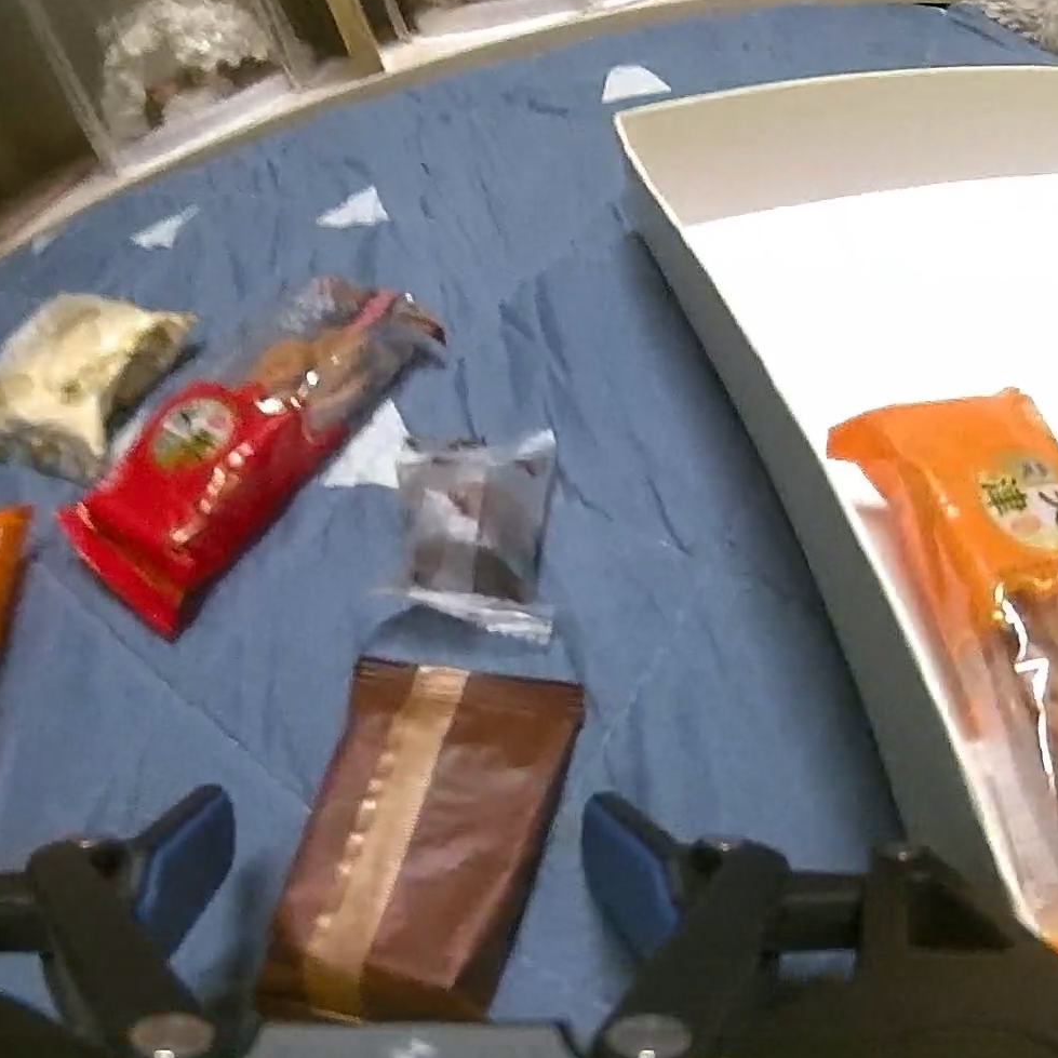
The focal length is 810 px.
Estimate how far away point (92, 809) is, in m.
0.196
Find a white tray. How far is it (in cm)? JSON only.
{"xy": [780, 221], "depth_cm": 24.6}
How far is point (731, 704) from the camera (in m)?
0.167
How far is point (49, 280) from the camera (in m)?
0.383
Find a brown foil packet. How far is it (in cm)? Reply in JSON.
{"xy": [402, 898], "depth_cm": 14.4}
